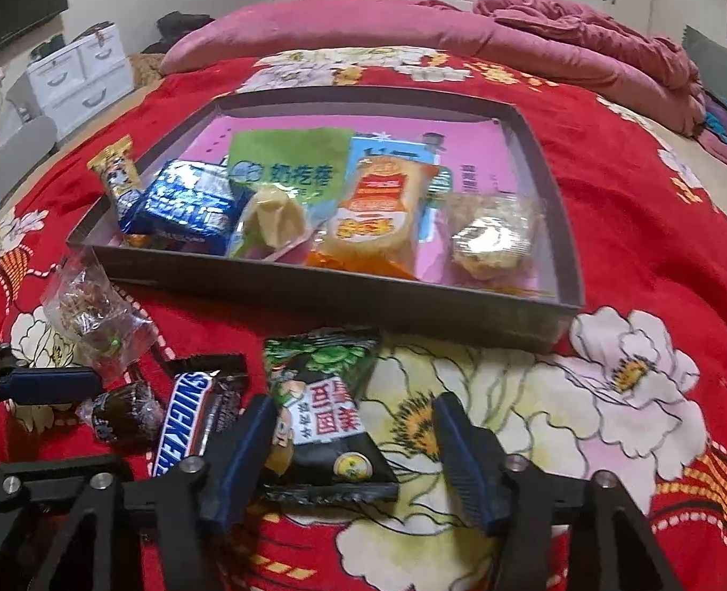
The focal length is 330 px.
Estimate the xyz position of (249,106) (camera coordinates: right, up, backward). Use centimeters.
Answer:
(-11.7, 19.9, -28.6)

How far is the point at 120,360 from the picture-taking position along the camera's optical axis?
0.128 meters

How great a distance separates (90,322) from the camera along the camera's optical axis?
12.0 centimetres

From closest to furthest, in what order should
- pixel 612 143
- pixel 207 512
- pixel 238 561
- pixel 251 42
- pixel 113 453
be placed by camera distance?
pixel 207 512 → pixel 238 561 → pixel 113 453 → pixel 612 143 → pixel 251 42

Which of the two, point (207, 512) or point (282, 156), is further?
point (282, 156)

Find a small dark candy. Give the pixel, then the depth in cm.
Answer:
(120,413), 10.2 cm

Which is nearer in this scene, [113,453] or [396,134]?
[113,453]

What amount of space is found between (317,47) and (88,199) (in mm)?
477

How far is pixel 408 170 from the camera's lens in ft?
0.555

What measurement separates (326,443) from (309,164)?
139 mm

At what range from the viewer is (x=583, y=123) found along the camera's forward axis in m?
0.263

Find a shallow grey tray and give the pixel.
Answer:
(338, 293)

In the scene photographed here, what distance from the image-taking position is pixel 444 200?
162 mm

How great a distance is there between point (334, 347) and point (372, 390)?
0.022 m

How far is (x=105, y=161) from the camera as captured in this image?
16.6 centimetres

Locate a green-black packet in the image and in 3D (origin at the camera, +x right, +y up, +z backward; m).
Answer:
(327, 405), at (-0.011, -0.035, -0.100)

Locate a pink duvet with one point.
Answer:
[466,32]

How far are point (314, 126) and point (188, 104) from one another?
0.250m

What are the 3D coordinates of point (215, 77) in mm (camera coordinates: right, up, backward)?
(-240, 369, -415)

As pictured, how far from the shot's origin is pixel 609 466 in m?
0.087

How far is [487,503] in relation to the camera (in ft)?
0.207

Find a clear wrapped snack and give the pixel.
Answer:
(93, 315)
